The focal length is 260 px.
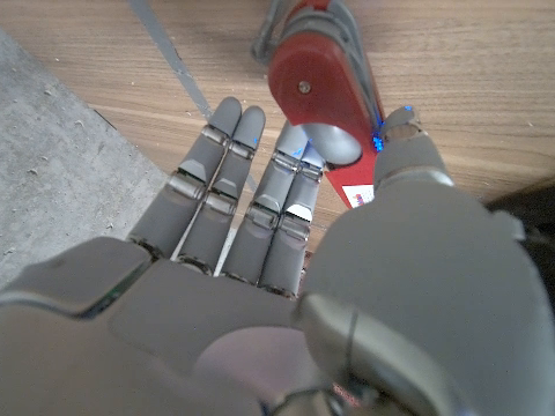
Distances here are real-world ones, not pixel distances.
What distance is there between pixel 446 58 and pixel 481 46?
0.048 ft

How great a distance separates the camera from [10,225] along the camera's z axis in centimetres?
29.6

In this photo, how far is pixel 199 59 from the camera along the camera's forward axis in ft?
0.69

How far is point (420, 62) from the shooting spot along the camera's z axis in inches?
6.31

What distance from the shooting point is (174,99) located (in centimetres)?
27.6

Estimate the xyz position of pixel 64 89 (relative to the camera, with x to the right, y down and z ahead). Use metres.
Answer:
(-0.286, -0.147, 0.326)

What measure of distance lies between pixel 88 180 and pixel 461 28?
0.46 m

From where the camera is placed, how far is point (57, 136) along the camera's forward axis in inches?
12.92

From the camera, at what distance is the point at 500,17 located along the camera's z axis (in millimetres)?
131

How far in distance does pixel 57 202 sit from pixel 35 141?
81 mm

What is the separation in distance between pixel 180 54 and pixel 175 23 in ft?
0.09

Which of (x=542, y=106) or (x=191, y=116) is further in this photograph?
(x=191, y=116)

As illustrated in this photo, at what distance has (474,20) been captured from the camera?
0.13m

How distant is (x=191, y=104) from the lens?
271mm

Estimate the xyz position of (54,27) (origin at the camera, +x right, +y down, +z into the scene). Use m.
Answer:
(-0.210, -0.157, 0.230)

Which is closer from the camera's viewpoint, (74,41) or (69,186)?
(74,41)

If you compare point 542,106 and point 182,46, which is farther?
point 182,46
